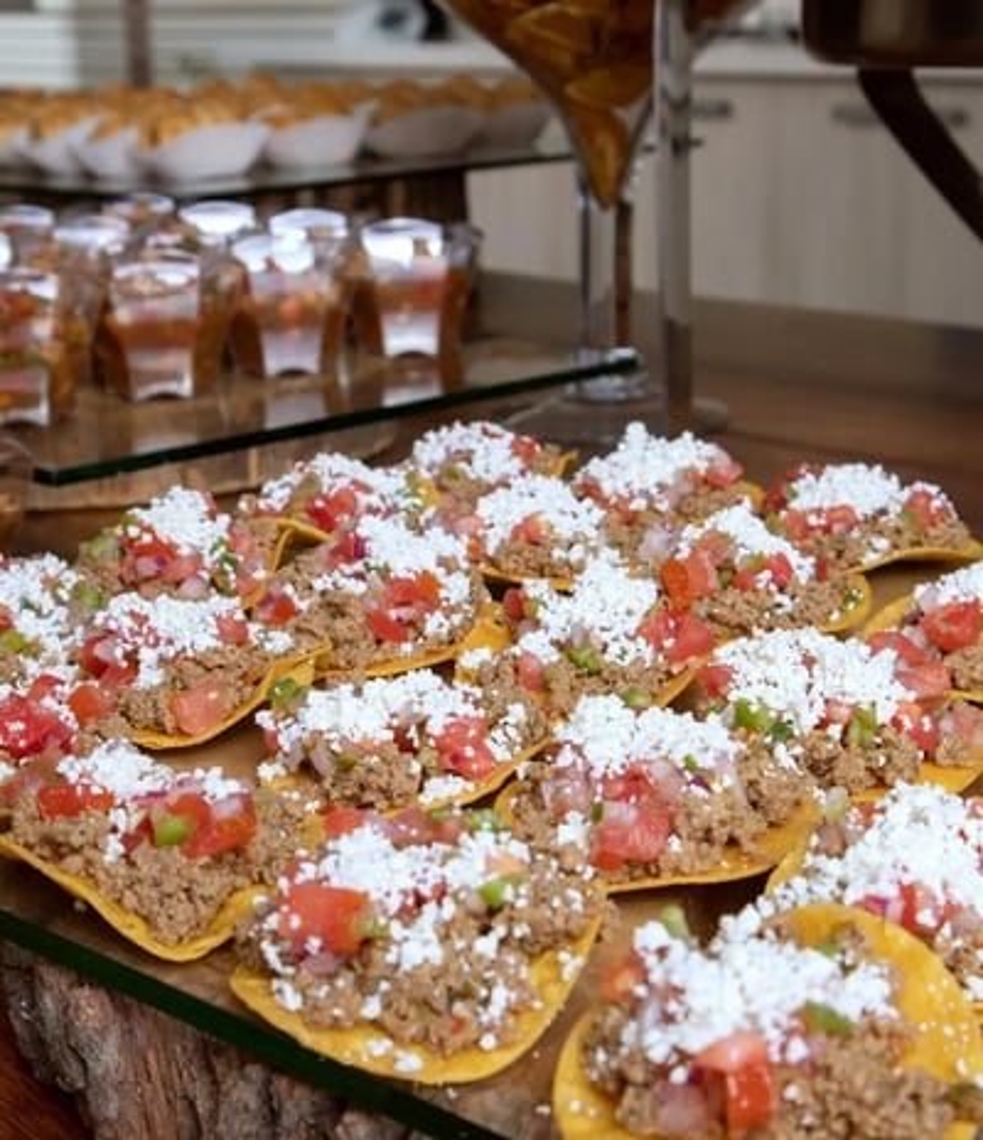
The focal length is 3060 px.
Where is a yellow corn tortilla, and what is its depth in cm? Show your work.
Location: (416, 1055)
Opposite edges: (259, 1015), (559, 1011)
Apparent size = √((559 − 259)² + (1015 − 1011)²) = 300 px
True size ≈ 7.2 cm
Distance from the camera = focal length × true size / apparent size = 3060 × 7.2 / 300 = 73.4 cm
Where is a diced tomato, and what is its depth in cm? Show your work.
Location: (323, 917)
Opposite edges: (281, 907), (367, 925)
Apparent size = √((367 − 281)² + (925 − 907)²) = 88 px
True size ≈ 2.1 cm
Distance from the camera = focal length × true size / apparent size = 3060 × 2.1 / 88 = 73.0 cm
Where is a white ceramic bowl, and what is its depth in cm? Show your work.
Location: (207, 151)
Opposite edges: (143, 165), (269, 136)
Apparent size = √((269 − 143)² + (165 − 136)²) = 129 px
True size ≈ 6.3 cm
Distance from the camera = focal length × true size / apparent size = 3060 × 6.3 / 129 = 149.4 cm
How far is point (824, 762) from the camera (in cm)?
84.9
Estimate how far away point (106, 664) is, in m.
0.923
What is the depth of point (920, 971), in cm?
73.0
